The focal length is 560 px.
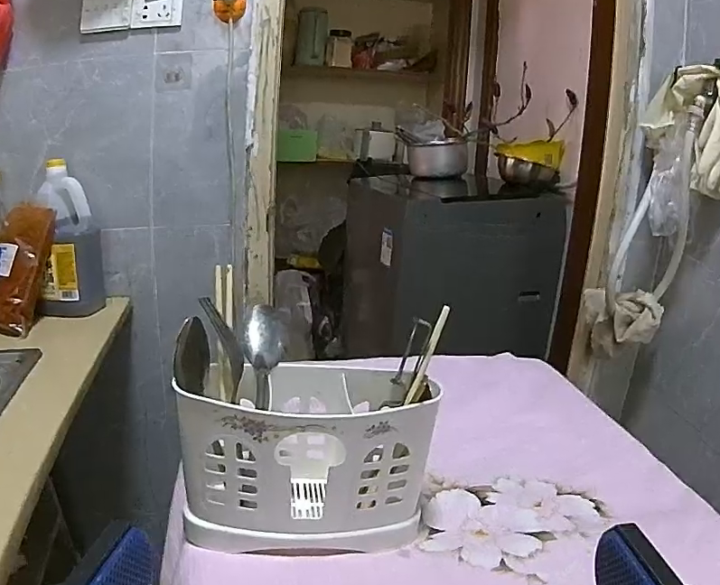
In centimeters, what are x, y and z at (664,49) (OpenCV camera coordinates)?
(62.1, -53.3, 96.0)

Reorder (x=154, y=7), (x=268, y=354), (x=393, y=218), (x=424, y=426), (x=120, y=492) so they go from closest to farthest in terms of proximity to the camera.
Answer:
1. (x=424, y=426)
2. (x=268, y=354)
3. (x=154, y=7)
4. (x=120, y=492)
5. (x=393, y=218)

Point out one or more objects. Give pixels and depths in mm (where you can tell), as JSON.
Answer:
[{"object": "white plastic utensil caddy", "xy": [307, 455], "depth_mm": 352}, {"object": "metal utensil", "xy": [416, 357]}, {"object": "printed white flower motif", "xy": [509, 518], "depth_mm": 430}]

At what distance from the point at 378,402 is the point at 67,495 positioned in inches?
35.52

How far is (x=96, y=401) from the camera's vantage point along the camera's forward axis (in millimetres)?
953

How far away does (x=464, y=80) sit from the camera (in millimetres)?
2100

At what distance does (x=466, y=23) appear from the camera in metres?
2.029

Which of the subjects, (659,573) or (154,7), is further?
(154,7)

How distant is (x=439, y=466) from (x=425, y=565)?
0.138 m

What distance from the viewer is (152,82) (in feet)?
2.704

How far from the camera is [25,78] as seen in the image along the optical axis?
76.6cm

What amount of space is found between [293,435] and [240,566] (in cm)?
11.7

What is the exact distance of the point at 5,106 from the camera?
77.0 centimetres

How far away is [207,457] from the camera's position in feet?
1.164

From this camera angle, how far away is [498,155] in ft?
5.100

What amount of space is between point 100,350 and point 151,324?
242 millimetres

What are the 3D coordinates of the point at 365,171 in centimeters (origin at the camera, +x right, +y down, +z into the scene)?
(1.9, -46.7, 211.9)

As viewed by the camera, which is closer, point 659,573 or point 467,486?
point 659,573
